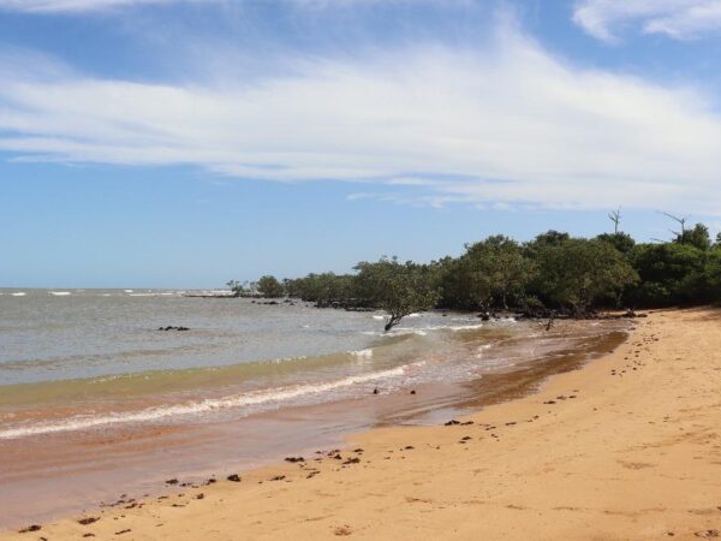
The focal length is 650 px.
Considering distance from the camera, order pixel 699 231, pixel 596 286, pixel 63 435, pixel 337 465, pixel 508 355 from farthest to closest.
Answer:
1. pixel 699 231
2. pixel 596 286
3. pixel 508 355
4. pixel 63 435
5. pixel 337 465

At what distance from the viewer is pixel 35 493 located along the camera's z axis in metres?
9.32

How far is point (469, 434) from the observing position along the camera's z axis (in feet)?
38.9

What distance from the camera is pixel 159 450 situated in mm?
11957

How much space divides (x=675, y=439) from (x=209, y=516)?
6.46 metres

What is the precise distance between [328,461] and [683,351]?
16.9 meters

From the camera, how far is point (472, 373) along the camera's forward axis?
22224 mm

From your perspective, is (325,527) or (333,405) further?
(333,405)

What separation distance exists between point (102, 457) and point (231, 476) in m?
3.23

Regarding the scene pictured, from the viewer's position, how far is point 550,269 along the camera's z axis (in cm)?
5829

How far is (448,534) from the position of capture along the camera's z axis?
5988mm

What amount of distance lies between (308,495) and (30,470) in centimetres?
548

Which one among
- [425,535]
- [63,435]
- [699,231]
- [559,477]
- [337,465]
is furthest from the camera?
[699,231]

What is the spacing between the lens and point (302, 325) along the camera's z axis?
57266mm

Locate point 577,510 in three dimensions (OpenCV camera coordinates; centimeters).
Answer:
(211, 233, 629)

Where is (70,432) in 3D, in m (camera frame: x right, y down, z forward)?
(-6.20, 3.45, 13.72)

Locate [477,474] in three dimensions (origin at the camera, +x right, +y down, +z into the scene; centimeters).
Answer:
(151, 263, 833)

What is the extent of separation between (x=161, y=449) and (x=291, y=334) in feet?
111

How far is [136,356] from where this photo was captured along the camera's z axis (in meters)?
30.3

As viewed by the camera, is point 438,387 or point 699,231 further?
point 699,231

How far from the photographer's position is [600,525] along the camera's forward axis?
18.9 ft

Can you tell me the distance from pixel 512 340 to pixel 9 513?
99.2 feet
